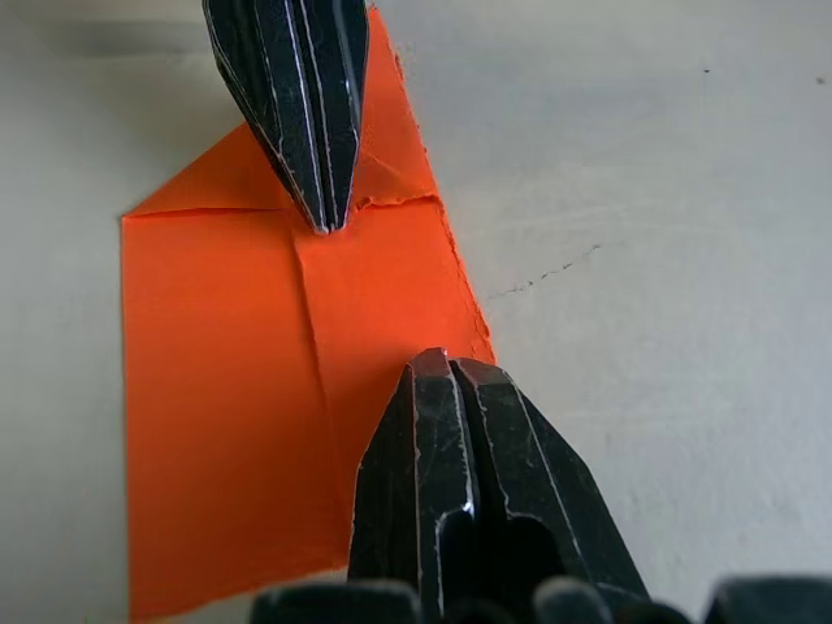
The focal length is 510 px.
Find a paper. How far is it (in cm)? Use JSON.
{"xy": [273, 332], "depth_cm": 10.3}
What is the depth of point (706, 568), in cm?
9.2
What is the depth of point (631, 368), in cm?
10.9
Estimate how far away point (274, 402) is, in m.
0.097
